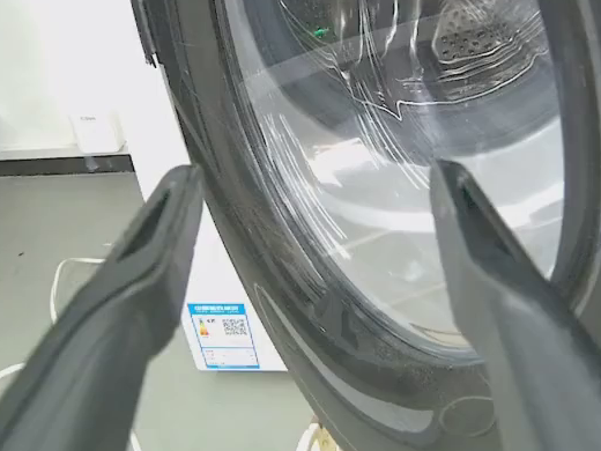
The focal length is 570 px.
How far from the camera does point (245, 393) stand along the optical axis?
720 millimetres

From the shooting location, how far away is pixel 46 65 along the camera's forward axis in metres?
1.114

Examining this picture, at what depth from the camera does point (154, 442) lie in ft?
2.258

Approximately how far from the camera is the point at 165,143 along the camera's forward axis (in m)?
0.517

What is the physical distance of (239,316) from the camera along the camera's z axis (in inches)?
25.67

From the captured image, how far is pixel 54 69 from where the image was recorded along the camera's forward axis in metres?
1.117

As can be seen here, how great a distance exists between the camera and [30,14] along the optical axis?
41.33 inches
